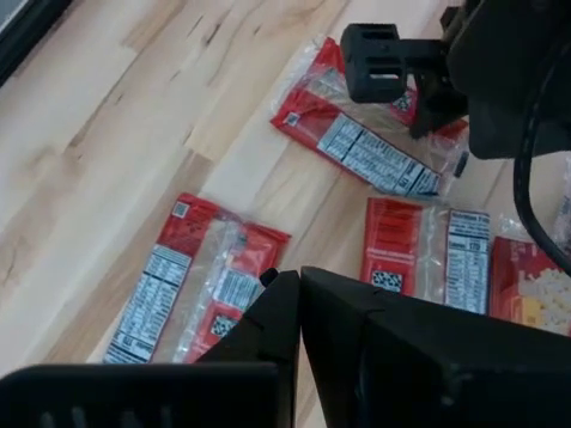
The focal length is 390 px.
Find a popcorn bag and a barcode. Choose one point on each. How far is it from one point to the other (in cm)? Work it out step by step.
Popcorn bag: at (427, 239), depth ≈ 33.5 cm
Barcode: at (236, 291), depth ≈ 32.9 cm
Offset in the image plane ≈ 17.1 cm
Depth offset = 33.5 − 32.9 = 0.6 cm
Distance = √(offset in the image plane² + depth offset²) = √(17.1² + 0.6²) = 17.1 cm
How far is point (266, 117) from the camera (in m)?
0.365
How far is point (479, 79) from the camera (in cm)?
18.3
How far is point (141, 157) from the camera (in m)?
0.359
